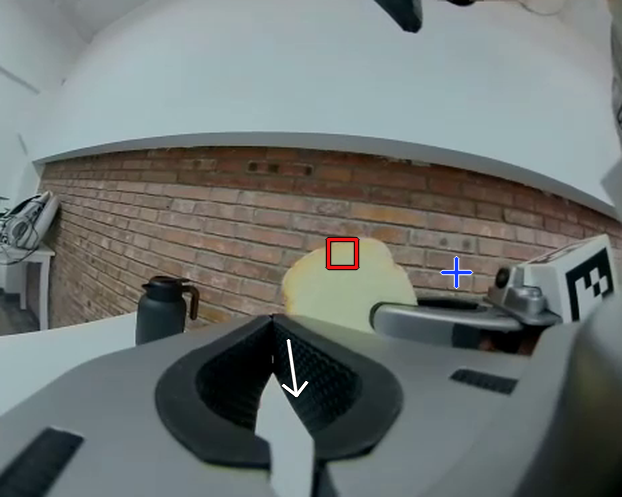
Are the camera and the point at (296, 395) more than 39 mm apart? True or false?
true
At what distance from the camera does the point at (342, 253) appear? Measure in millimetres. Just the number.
163
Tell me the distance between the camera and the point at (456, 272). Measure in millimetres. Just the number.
582
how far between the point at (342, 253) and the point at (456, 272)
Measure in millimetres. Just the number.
601
